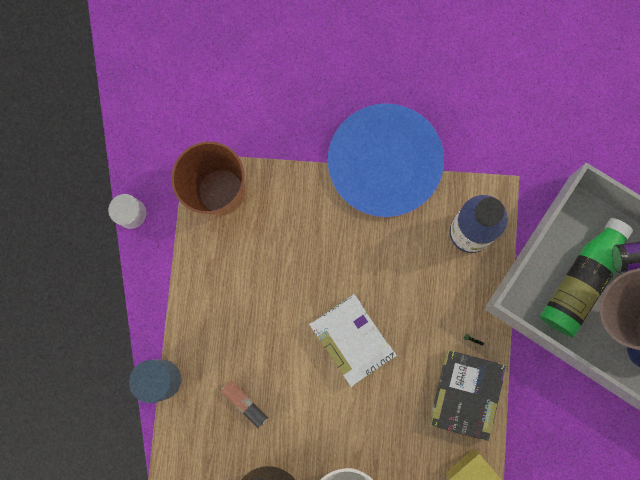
Prompt: What's the distance to the bottle at <478, 223> from the camera position? Round it.
Response: ~83 centimetres

Prompt: Which of pixel <503, 224> and the cup at <209, 179> is at the greater distance from the camera?
Response: The cup at <209, 179>

Prompt: Find the distance between pixel <133, 422> and the camera. Round it.
Response: ~177 centimetres

Prompt: Check: the box at <352, 340> nearer than 200 centimetres to camera? True or false?
Response: True

